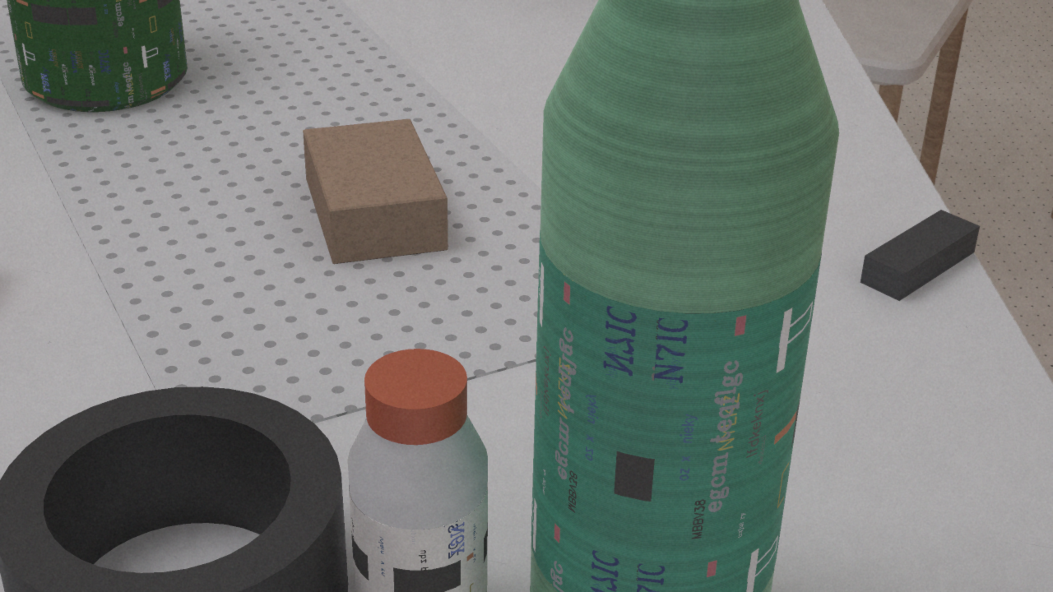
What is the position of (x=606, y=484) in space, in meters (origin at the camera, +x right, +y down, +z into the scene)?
(0.022, 0.052, 0.408)

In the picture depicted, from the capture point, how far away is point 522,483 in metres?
0.546

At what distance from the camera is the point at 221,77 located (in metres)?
0.835

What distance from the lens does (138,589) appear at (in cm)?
42.9

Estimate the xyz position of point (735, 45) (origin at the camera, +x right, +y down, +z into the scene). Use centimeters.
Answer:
(4.9, -5.9, 34.7)

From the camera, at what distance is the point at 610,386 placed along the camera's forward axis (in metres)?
0.390

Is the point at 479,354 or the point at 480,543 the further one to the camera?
the point at 479,354

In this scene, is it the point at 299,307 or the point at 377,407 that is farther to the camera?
the point at 299,307

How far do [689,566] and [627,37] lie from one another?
0.154m

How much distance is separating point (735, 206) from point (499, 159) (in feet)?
1.344

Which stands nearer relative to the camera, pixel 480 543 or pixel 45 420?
pixel 480 543

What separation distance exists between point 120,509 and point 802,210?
0.267 metres

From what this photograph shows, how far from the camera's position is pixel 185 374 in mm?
597

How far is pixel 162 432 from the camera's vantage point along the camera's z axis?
1.645 ft

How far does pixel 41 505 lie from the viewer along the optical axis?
459mm

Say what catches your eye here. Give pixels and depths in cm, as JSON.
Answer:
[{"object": "box", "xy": [375, 191], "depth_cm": 66.9}]

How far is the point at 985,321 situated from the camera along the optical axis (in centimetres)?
64.3

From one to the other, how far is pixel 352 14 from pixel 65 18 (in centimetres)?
20.5
